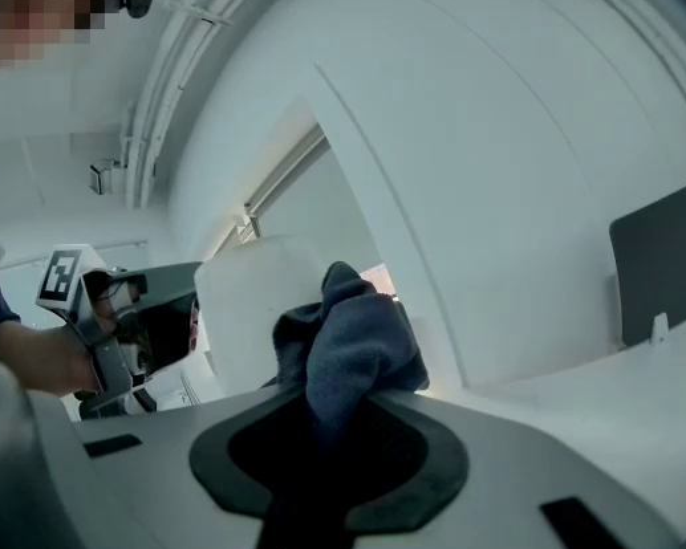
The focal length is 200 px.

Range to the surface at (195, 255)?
1.385 m.
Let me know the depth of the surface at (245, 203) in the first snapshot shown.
1.093 m.
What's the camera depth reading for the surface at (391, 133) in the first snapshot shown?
0.458 m.
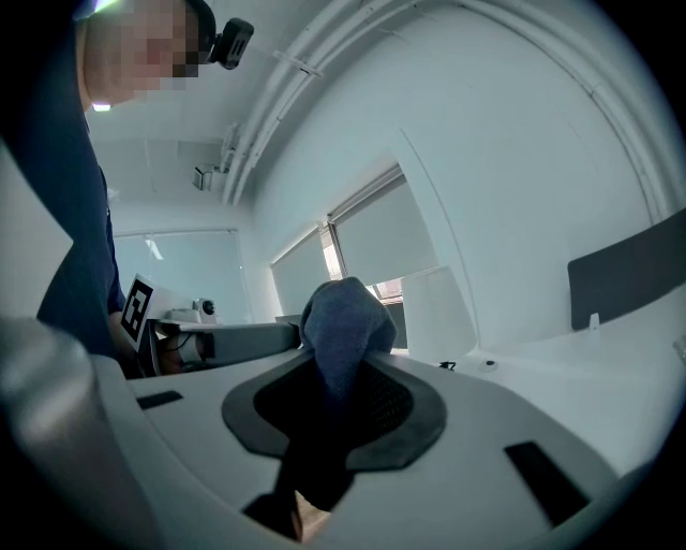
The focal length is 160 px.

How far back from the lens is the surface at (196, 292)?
1.695 m.
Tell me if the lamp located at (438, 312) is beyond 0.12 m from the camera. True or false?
True.
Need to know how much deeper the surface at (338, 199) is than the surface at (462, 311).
0.847 m.
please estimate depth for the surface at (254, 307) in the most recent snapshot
2.052 m.
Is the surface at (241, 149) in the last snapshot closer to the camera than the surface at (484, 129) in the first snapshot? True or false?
False.
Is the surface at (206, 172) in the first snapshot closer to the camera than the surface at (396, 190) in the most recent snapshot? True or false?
False.
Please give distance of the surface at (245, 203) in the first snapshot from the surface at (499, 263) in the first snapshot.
1.226 m.
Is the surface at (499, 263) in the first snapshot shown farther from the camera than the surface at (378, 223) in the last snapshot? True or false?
False.
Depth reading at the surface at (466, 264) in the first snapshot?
0.419 m.
